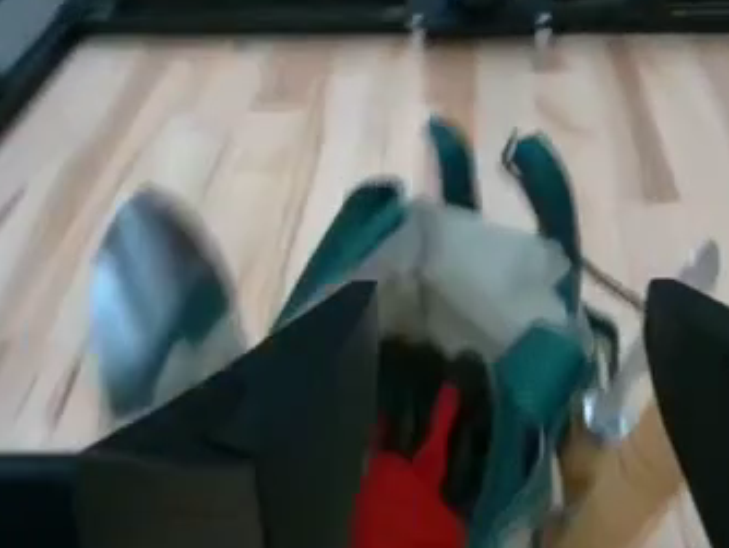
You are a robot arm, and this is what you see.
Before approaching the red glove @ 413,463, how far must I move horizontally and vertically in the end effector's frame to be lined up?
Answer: 2.5 cm left; 12.5 cm down.
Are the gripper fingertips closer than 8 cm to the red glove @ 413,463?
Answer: No.
